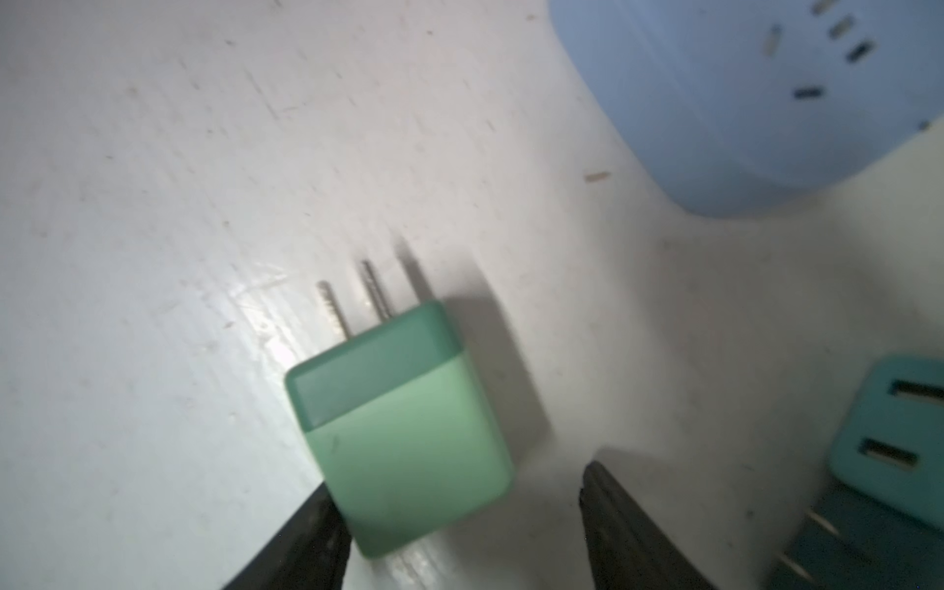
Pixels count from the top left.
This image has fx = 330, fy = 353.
Question: Which side of the gripper, right or left, faces toward the light blue power strip located at (766, 102) in the camera image?
Answer: right

Question: To give the light blue power strip located at (766, 102) more sideways clearance from the light green plug located at (398, 439), which way should the light blue power strip located at (766, 102) be slid in the image, left or right?
Answer: right

